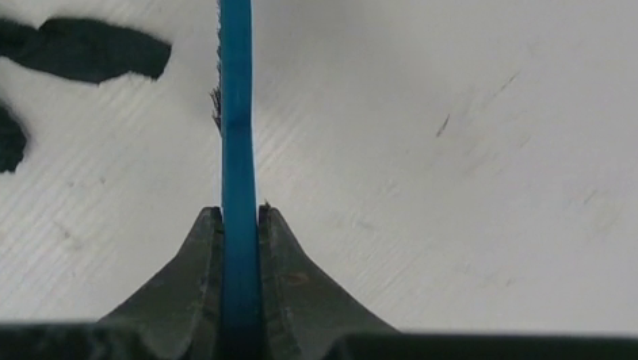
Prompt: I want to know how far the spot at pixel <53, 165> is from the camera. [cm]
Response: around 28.7 centimeters

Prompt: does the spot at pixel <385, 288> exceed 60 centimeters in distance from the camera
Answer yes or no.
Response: no

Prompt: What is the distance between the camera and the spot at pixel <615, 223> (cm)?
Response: around 36.2 centimeters

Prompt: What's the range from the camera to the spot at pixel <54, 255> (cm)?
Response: around 30.0 centimeters

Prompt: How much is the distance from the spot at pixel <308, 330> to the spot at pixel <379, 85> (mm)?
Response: around 247 millimeters

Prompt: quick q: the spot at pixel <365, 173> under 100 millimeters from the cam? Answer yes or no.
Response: no

